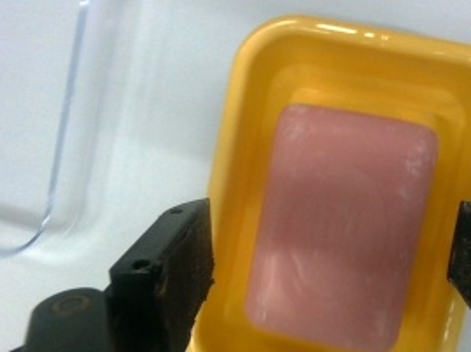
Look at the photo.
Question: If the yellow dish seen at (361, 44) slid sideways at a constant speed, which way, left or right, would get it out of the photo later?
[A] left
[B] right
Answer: A

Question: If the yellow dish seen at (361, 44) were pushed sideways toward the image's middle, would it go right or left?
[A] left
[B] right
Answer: A

